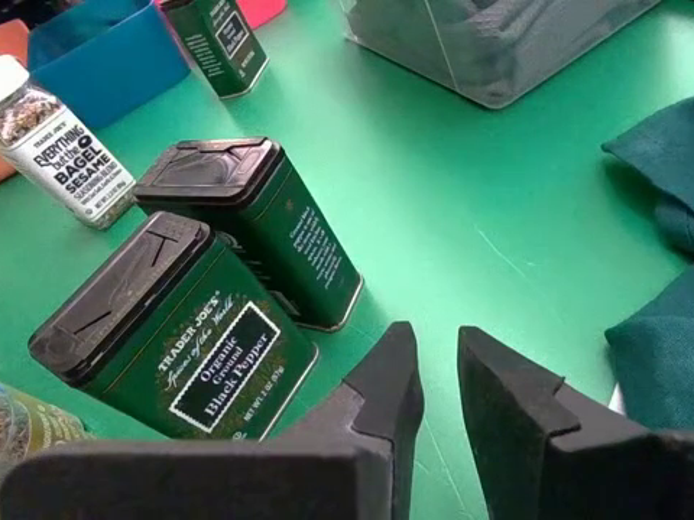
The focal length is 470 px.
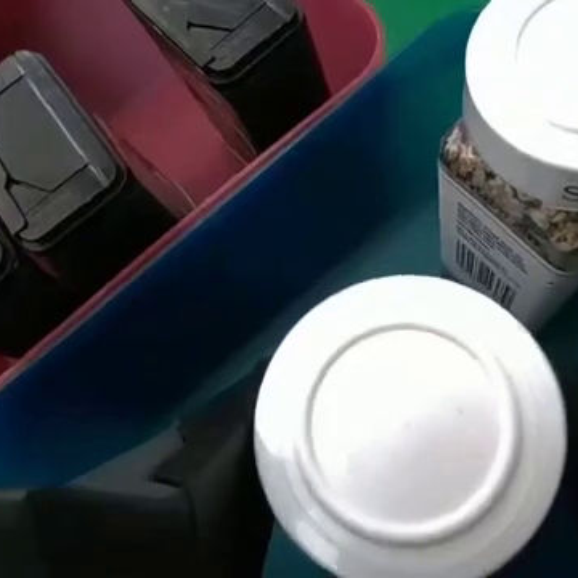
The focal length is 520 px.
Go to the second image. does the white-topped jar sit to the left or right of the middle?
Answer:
right
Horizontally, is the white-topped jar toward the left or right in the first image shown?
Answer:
left
